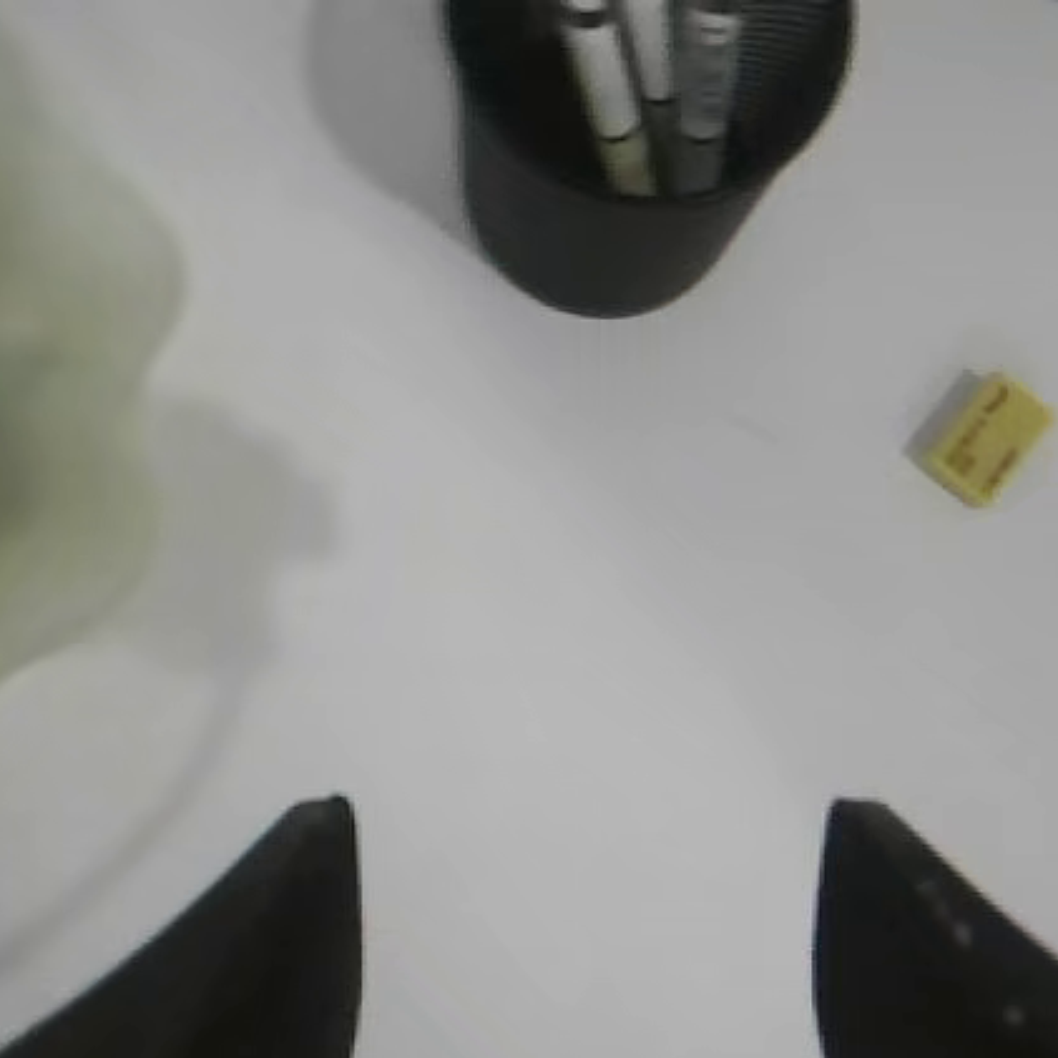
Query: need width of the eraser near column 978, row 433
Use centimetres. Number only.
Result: 2.8
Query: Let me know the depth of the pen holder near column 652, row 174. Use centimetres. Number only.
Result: 30.5
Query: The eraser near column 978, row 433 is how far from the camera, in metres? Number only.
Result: 0.339
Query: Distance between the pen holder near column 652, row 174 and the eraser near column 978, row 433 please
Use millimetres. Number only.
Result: 115
